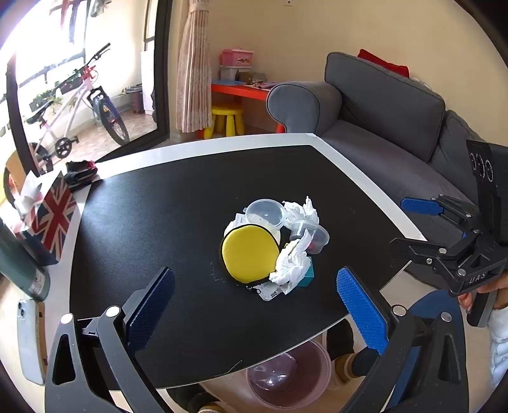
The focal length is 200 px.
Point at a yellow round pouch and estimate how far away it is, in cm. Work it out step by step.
Pixel: (249, 250)
Edges: (223, 262), (277, 243)
Apparent size = √((277 - 223)² + (262 - 243)²) = 57 px
Actual size ≈ 7.0 cm
Depth = focal length × actual size / apparent size = 200 × 7.0 / 57 = 24.6 cm
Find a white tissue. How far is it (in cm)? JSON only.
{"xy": [293, 263], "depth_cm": 21.4}
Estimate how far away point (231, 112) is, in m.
1.286
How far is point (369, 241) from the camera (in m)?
0.322
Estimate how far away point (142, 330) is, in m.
0.064
